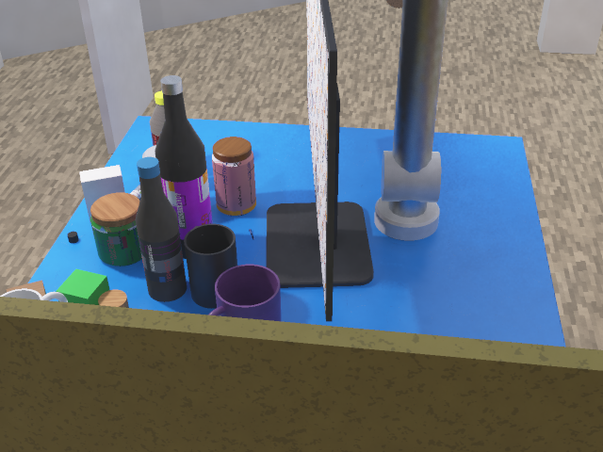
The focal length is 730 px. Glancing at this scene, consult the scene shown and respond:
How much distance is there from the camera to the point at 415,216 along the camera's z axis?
4.034ft

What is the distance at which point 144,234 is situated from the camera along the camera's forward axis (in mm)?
1047

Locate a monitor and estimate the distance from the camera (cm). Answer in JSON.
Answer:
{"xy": [300, 218], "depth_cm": 127.2}

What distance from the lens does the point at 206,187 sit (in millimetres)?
1153

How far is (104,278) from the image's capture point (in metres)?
1.084

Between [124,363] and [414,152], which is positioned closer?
[124,363]

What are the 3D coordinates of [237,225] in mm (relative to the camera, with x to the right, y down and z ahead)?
(-111, -1, 1275)

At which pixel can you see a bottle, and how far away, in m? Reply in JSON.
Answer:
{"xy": [182, 162], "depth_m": 1.093}

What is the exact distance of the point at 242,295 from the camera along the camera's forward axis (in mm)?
1088

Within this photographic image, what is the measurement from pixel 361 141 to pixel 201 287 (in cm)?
56.2

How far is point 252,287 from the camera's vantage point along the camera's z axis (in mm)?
1082

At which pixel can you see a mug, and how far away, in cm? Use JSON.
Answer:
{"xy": [208, 264], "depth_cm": 105.5}

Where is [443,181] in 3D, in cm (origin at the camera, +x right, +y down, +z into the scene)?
(26.6, -8.4, 138.0)

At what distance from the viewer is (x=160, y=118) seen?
51.65 inches

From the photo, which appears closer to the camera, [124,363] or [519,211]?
[124,363]

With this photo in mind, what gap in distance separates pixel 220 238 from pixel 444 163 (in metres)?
0.528

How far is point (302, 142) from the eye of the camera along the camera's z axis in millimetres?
1501

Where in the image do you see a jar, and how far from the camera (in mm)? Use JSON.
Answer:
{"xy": [116, 229], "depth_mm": 1141}

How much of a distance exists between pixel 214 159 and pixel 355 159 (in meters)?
0.325

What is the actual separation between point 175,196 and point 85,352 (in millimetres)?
576

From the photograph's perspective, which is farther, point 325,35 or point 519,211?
point 519,211
